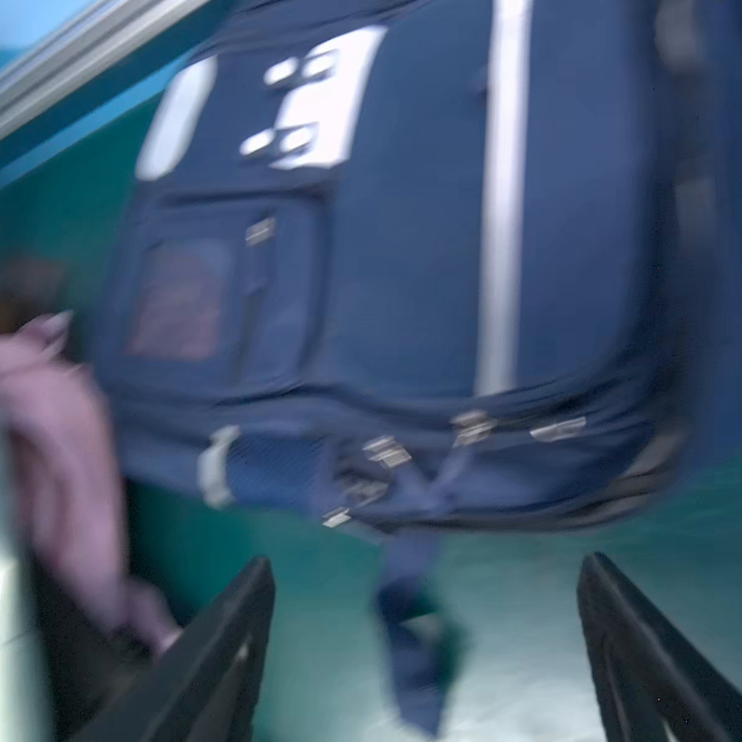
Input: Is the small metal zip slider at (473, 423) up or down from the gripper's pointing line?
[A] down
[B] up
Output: A
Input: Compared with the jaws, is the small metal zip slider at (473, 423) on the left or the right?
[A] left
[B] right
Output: B
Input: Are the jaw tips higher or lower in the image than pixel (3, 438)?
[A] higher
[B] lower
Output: B
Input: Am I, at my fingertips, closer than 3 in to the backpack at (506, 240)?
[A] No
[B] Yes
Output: A
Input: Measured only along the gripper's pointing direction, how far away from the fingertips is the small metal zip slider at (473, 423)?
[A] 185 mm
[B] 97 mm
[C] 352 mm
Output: B
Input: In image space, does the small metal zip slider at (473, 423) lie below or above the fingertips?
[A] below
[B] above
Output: B
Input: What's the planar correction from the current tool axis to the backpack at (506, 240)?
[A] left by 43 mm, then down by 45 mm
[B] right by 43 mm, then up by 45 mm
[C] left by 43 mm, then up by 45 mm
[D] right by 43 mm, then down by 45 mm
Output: B
